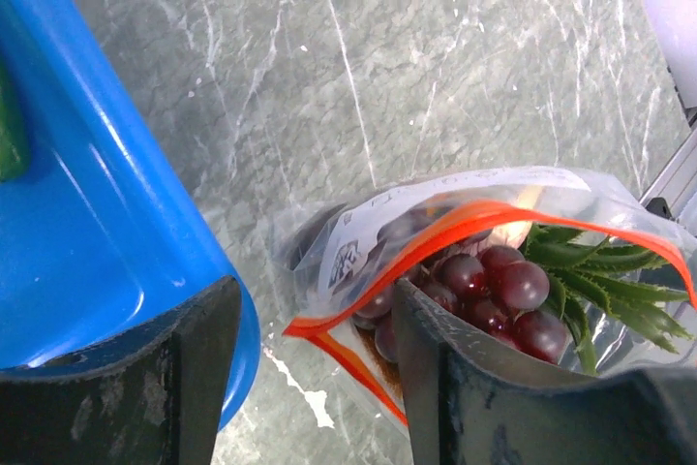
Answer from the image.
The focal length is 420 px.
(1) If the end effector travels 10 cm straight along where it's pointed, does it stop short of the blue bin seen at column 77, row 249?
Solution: no
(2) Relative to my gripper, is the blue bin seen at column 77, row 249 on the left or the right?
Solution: left
